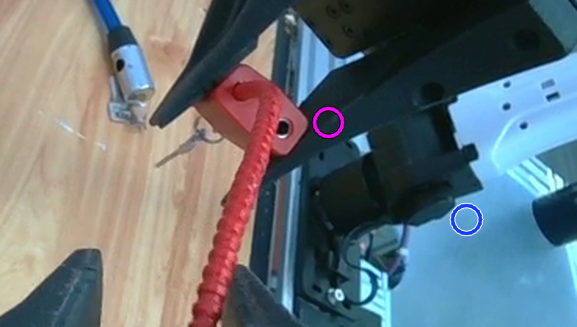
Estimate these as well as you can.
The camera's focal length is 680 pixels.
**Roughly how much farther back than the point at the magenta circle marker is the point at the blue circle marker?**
Approximately 59.1 centimeters.

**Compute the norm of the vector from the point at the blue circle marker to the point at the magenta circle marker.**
Approximately 62.4 centimeters.

